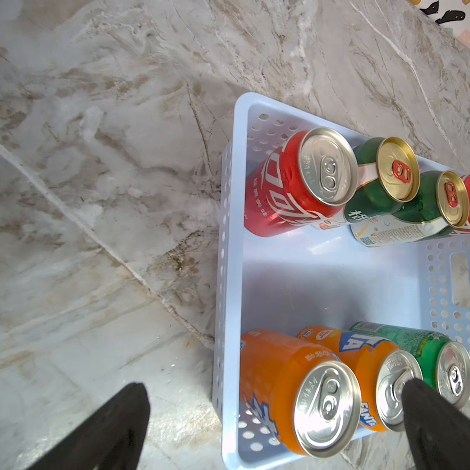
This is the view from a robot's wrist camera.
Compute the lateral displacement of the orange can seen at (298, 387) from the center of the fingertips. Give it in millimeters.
Right by 15 mm
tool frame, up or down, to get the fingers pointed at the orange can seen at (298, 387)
Down
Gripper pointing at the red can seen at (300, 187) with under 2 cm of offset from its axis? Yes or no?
No
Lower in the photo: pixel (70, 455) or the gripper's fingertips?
Pixel (70, 455)
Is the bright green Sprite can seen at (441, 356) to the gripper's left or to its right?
Right
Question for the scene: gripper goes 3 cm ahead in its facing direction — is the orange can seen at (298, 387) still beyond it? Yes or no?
Yes
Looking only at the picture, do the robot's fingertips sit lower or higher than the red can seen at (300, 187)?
Lower
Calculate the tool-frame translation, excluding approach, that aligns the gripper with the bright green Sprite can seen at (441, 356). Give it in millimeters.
Right by 144 mm, down by 94 mm
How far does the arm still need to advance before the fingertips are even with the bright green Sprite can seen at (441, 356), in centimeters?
9.9 cm
